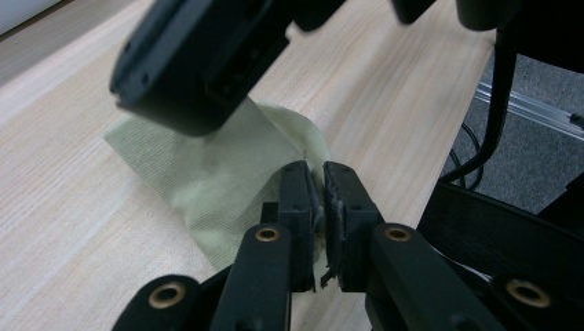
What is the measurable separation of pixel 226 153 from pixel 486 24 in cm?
11.9

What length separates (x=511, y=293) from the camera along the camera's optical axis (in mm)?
54

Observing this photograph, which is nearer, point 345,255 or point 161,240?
point 345,255

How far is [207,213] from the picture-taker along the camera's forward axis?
98 mm

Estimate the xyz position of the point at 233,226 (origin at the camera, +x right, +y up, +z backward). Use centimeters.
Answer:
(-2.0, -2.0, -10.0)

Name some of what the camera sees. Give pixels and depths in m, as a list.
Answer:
- pale yellow-green woven cloth (208, 171): 0.102 m
- light wooden table (61, 207): 0.127 m

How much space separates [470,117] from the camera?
2.959ft

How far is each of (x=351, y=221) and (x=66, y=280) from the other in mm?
113

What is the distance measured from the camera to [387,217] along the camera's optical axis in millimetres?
131

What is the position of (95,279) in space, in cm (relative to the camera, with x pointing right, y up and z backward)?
(-7.5, -4.4, -11.4)

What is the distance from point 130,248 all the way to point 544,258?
37.2 centimetres

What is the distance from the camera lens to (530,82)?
3.321 feet

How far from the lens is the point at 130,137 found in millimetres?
101

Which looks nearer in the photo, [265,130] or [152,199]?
[265,130]

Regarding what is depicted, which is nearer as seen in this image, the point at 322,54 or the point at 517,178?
the point at 322,54

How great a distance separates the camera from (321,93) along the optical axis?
164 mm

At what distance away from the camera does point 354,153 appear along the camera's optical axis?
146 mm

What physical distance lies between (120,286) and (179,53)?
9.6cm
